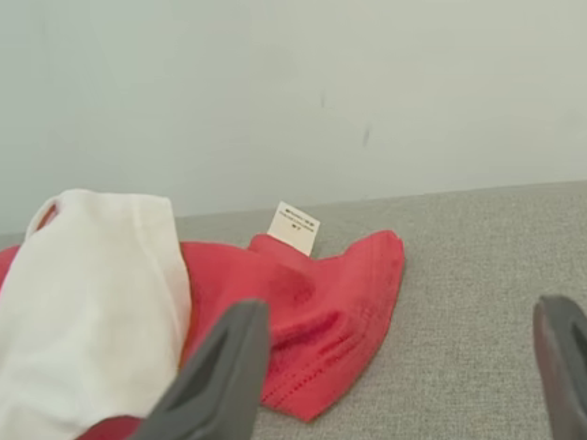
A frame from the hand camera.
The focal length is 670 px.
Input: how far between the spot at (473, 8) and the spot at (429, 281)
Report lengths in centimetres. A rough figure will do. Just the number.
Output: 31
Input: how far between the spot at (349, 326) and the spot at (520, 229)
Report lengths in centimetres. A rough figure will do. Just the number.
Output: 15
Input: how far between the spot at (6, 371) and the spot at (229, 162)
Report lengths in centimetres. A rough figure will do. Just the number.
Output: 44
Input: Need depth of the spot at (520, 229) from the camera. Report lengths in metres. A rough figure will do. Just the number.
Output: 0.36
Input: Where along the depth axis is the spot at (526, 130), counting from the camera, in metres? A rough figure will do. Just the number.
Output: 0.57
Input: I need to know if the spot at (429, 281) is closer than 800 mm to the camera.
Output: yes
